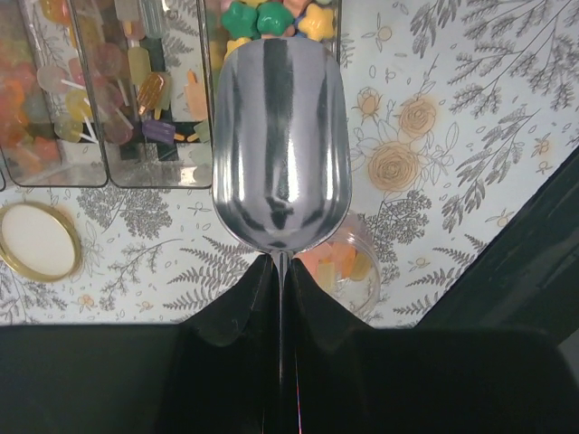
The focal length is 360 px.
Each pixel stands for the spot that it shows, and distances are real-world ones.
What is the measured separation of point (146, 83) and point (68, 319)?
27.8 cm

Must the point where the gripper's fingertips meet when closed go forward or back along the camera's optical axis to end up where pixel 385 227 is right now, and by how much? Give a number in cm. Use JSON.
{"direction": "forward", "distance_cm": 15.6}

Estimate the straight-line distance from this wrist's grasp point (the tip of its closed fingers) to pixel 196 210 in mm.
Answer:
187

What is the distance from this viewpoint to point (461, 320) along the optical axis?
33.5 cm

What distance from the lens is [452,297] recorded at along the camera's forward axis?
326 millimetres

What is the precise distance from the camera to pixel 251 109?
4.74 inches

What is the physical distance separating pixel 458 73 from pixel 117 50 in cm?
25.2

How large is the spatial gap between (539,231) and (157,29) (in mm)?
344

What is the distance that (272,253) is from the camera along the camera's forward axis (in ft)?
0.441

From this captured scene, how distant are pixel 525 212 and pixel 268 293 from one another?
0.271 m

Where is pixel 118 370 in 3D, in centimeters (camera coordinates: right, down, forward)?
(-1.5, 1.3, 3.2)

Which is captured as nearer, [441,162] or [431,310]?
[441,162]

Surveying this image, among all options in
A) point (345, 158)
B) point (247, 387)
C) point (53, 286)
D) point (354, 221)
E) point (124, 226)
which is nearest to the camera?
point (247, 387)

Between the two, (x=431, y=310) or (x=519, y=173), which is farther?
(x=431, y=310)

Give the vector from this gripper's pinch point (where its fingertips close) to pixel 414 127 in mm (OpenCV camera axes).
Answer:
(103, -89, 121)

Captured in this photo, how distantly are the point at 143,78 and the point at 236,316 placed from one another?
25.1 cm

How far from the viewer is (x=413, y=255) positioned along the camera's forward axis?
0.313 meters

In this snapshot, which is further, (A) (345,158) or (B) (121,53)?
(B) (121,53)

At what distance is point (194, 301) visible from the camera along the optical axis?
0.359m

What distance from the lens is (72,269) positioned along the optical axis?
0.352 meters

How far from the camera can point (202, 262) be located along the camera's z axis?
33.9 centimetres

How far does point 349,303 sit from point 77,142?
28.4 centimetres

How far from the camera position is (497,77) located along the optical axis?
0.823 feet

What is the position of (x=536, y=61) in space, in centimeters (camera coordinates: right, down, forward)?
(17.8, -11.1, 24.5)

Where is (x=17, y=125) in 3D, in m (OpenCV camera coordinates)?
(-0.209, -0.075, 0.277)

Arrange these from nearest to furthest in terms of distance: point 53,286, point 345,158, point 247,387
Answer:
1. point 247,387
2. point 345,158
3. point 53,286

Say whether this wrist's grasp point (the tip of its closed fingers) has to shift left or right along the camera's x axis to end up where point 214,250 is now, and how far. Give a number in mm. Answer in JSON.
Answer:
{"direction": "left", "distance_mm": 62}
